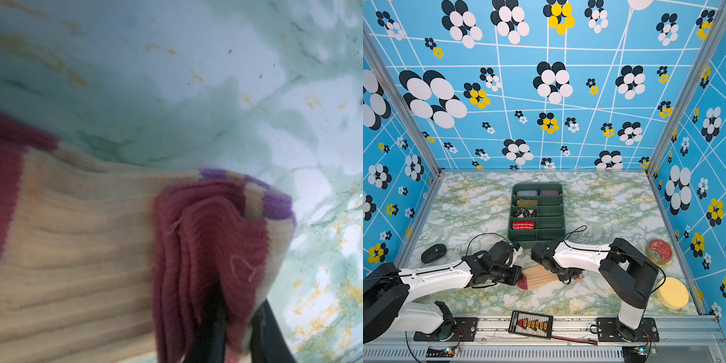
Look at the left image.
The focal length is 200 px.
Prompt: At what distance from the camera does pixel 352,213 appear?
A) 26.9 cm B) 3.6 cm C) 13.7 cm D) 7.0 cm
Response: C

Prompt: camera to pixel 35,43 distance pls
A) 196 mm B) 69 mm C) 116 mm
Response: B

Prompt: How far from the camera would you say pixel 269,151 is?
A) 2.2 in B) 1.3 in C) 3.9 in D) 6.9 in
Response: C

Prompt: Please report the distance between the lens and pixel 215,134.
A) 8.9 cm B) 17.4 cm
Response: A

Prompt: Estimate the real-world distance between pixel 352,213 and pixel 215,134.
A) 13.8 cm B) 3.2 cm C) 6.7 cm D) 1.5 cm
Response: A

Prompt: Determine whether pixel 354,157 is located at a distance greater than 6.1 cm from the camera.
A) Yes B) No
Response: A

